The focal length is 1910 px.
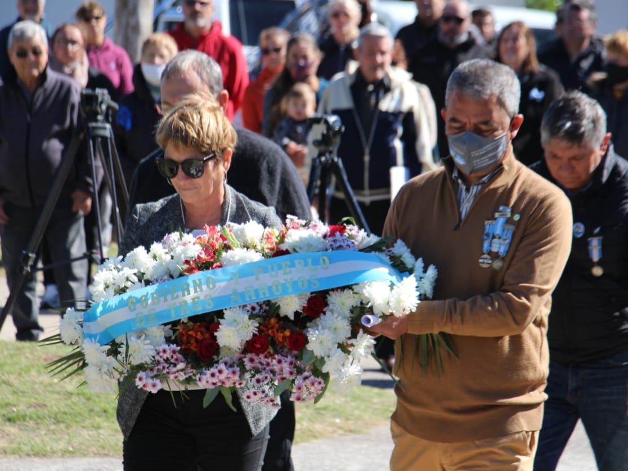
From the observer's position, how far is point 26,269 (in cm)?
988

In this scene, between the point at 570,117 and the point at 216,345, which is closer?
the point at 216,345

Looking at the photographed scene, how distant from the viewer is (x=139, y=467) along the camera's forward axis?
6323mm

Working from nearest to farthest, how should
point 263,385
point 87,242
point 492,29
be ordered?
point 263,385 → point 87,242 → point 492,29

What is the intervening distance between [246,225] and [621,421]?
6.91ft

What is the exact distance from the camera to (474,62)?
6.16 meters

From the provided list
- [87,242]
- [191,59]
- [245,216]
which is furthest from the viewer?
[87,242]

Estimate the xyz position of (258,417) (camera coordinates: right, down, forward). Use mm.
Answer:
(-190, 624, 6541)

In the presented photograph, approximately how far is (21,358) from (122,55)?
6.89 m

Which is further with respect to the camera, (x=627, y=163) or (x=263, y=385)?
(x=627, y=163)

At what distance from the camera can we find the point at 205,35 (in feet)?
60.5

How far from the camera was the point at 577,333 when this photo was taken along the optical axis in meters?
7.77

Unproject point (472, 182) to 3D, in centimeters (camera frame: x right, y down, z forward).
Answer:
(53, -18, 640)

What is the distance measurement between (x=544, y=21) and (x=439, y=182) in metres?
23.7

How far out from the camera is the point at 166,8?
90.1 ft

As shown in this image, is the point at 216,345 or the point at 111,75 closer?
the point at 216,345

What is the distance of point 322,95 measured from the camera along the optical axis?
15064 millimetres

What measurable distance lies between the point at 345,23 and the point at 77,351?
42.9ft

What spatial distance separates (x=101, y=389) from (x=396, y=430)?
1.21 metres

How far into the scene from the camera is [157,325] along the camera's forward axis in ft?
19.3

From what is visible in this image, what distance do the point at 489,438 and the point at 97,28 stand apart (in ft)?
44.1

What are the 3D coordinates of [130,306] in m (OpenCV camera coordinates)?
(-0.57, 0.22, 5.91)

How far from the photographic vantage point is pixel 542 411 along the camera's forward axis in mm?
6366
